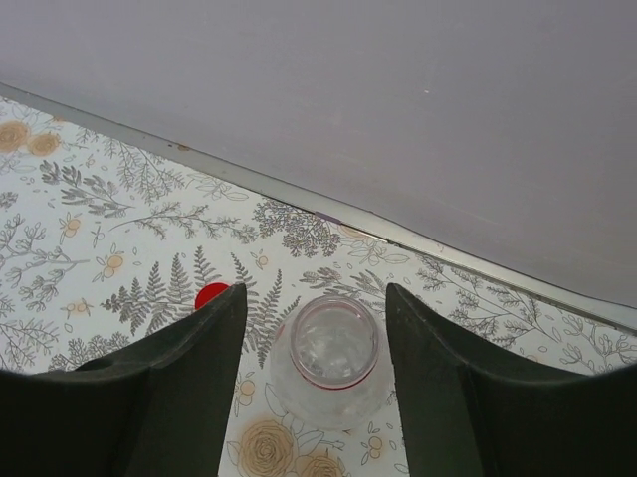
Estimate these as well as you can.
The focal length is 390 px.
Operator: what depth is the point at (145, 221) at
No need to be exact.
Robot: Around 343 mm.
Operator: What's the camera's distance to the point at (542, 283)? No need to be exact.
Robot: Somewhere near 324 mm.
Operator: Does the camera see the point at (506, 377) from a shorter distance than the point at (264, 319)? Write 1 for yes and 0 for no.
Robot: 1
